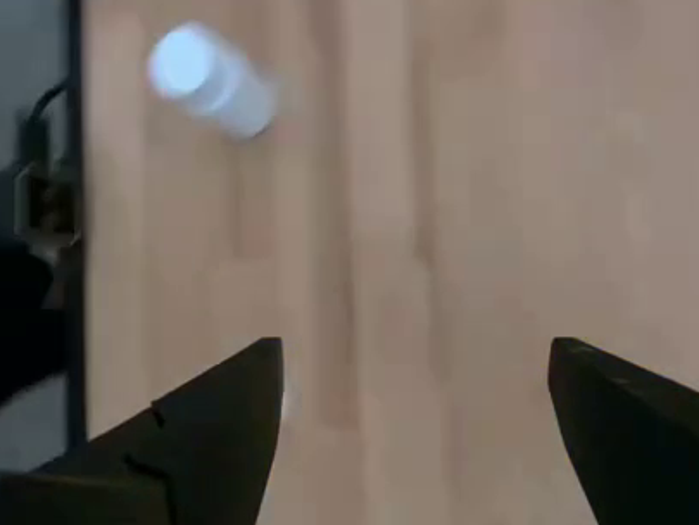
How much distance separates the camera from the spot at pixel (145, 187)? A rough figure will do. Use a full sentence.
As far as I can tell, the spot at pixel (145, 187) is 36 centimeters from the camera.
The spot at pixel (183, 232) and the spot at pixel (525, 273): which one is nearer to the camera? Use a full sentence.
Comparing how far the spot at pixel (183, 232) and the spot at pixel (525, 273) are from the camera, the nearer is the spot at pixel (525, 273).
What's the depth of the spot at pixel (31, 175) in this frame? A rough figure will do. Use a full sentence.
The camera is separated from the spot at pixel (31, 175) by 33 centimeters.
I want to know how far the spot at pixel (627, 208) is from the camera. A rough figure will do. Use a full sentence.
The spot at pixel (627, 208) appears at a camera distance of 28 centimeters.
What distance is the spot at pixel (397, 80) from the camera at? A rough figure will do. Use a full sentence.
Relative to the camera, the spot at pixel (397, 80) sits at a depth of 32 centimeters.
Please report the distance between the lens and the spot at pixel (625, 271). A rough figure will do. Use a full sentence.
The estimated depth of the spot at pixel (625, 271) from the camera is 28 centimeters.
